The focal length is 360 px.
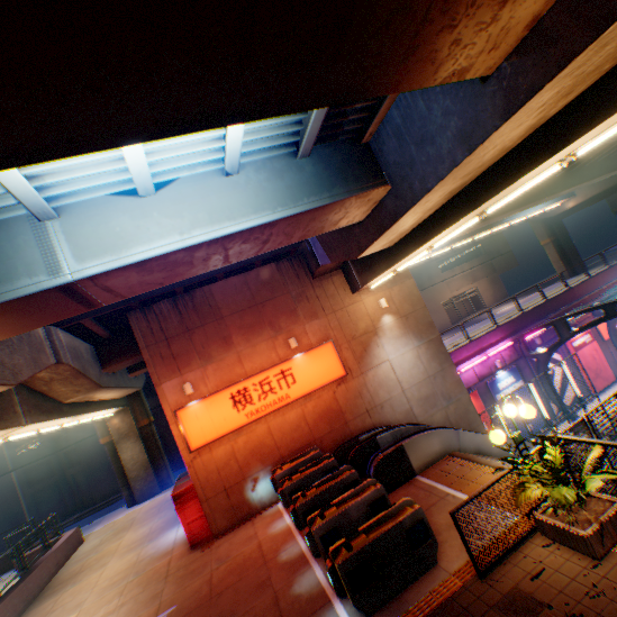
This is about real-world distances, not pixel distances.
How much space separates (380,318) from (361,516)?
30.7 feet

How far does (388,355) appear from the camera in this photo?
16.2 meters

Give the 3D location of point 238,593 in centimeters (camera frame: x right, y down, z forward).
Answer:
(-169, 702, 904)

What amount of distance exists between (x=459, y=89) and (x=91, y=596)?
18.6m

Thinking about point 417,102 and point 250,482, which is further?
point 250,482

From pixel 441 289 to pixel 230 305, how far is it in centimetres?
3845

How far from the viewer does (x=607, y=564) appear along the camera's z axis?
17.5 ft

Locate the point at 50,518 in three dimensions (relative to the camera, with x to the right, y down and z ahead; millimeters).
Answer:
(-13674, 11133, 19781)

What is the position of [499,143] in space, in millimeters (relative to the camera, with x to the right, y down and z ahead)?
(3559, -3074, 6503)

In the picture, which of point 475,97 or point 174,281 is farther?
point 174,281

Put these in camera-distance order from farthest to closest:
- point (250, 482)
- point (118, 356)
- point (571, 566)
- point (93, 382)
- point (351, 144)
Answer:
point (118, 356)
point (93, 382)
point (250, 482)
point (351, 144)
point (571, 566)

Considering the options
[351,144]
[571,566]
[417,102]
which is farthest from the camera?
[351,144]

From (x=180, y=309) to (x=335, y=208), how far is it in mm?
8412

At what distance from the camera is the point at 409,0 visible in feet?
11.9

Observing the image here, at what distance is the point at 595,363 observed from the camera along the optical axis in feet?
79.8

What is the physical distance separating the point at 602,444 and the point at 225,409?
37.5ft

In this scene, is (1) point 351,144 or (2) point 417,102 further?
(1) point 351,144

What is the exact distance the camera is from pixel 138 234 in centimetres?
713

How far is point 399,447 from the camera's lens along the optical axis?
428 inches

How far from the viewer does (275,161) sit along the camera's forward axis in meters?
8.20

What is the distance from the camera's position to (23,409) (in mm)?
11695

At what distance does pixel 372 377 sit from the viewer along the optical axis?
15801 mm

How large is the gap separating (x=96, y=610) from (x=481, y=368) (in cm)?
2120
